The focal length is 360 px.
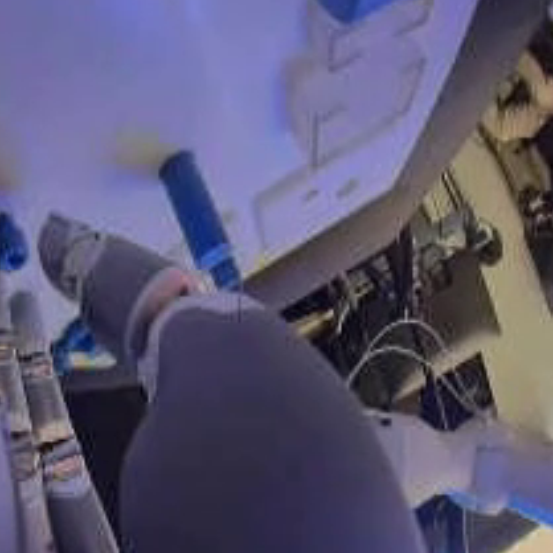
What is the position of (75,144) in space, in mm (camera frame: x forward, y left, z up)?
(114, 69, 42)

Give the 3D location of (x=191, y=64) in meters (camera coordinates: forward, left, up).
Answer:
(0.123, 0.026, 0.062)

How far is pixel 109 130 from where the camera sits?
0.121 metres

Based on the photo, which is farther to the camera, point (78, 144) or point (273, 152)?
point (273, 152)

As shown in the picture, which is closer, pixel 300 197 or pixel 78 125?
pixel 78 125

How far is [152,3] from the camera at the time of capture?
0.309 ft

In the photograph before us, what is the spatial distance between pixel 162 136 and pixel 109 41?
0.050 m

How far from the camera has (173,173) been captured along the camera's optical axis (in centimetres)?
14.1

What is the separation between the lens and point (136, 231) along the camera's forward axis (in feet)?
0.620

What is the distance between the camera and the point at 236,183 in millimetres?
213

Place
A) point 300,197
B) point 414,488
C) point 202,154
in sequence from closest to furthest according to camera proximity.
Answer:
point 202,154, point 300,197, point 414,488

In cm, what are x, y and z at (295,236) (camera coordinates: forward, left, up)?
(36.1, -1.9, 3.1)

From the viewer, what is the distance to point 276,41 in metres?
0.139

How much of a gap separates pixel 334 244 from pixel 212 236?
0.391 metres

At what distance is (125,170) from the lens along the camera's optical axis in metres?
0.144

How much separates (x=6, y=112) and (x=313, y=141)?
14.1 cm

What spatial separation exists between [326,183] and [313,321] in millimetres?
1561

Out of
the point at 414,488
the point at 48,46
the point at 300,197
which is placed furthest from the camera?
the point at 414,488

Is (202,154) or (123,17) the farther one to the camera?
(202,154)

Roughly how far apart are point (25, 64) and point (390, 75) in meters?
0.162

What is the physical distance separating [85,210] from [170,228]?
0.068 meters

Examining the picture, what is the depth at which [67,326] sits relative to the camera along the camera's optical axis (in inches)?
9.12

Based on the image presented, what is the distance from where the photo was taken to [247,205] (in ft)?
0.802
